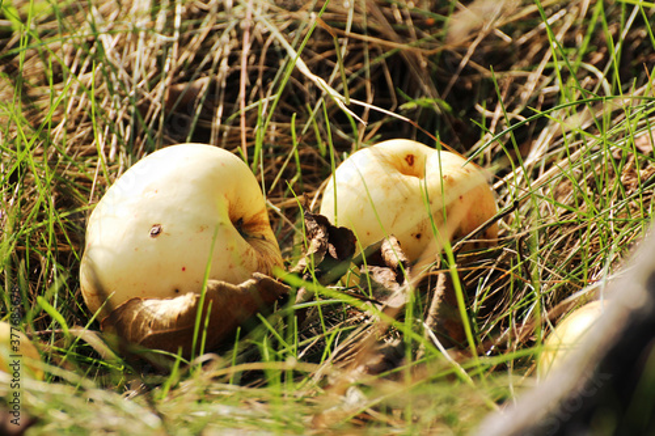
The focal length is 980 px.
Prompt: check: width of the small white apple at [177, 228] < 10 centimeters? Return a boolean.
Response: true

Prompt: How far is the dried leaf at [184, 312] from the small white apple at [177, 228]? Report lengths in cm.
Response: 3.0

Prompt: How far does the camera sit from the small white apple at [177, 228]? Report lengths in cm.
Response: 31.4

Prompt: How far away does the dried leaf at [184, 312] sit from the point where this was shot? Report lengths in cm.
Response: 29.9

